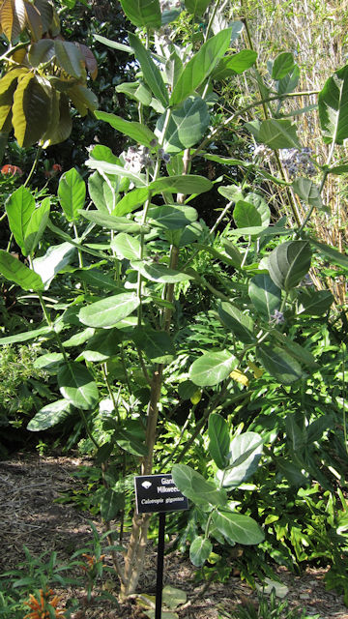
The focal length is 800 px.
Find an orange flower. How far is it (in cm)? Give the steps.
Position in the image: (43, 605)
Endpoints: (29, 607), (58, 603)
Size in the image = √((58 - 29)² + (607 - 603)²) = 29 px
True size ≈ 7.5 cm
Depth = focal length × true size / size in the image = 800 × 7.5 / 29 = 206.9 cm
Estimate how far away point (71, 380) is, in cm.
194.4
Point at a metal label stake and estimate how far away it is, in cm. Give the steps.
Position in the image: (161, 504)
Endpoints: (158, 475), (159, 618)
Size in the image = √((159 - 158)² + (618 - 475)²) = 143 px
True size ≈ 37.3 cm
Depth = focal length × true size / size in the image = 800 × 37.3 / 143 = 208.7 cm
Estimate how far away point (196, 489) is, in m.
1.837
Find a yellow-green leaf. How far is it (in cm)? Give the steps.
Position in the image: (31, 109)
Endpoints: (26, 147), (33, 73)
Size in the image = √((33 - 26)² + (147 - 73)²) = 74 px
True size ≈ 19.3 cm
Depth = focal length × true size / size in the image = 800 × 19.3 / 74 = 208.6 cm
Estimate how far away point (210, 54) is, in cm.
159.3
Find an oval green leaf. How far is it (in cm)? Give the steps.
Position in the image: (109, 310)
Endpoints: (80, 320), (138, 299)
Size in the image = √((138 - 80)² + (320 - 299)²) = 62 px
True size ≈ 13.3 cm
Depth = focal length × true size / size in the image = 800 × 13.3 / 62 = 171.6 cm
